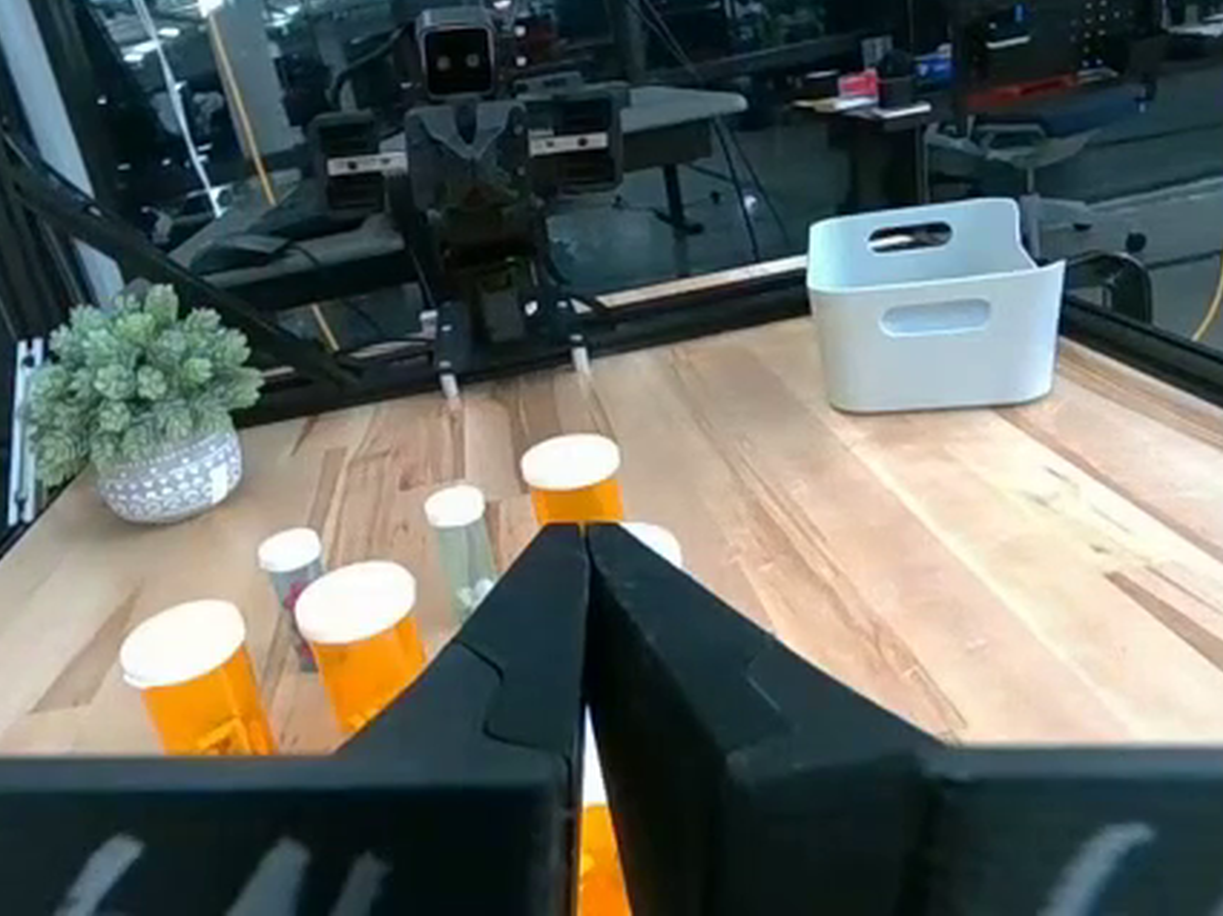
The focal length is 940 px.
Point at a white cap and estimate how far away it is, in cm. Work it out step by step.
Position in the image: (354, 601)
Opposite edges: (298, 617), (415, 587)
Apparent size = sqrt((415 - 298)^2 + (617 - 587)^2) = 121 px
Physical size: about 4.5 cm
Distance = focal length * physical size / apparent size = 940 * 4.5 / 121 = 35.0 cm
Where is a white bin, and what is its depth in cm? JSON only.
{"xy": [934, 317], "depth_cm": 52.7}
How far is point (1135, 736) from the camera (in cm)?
30.6
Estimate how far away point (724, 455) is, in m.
0.553
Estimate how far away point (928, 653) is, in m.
0.361
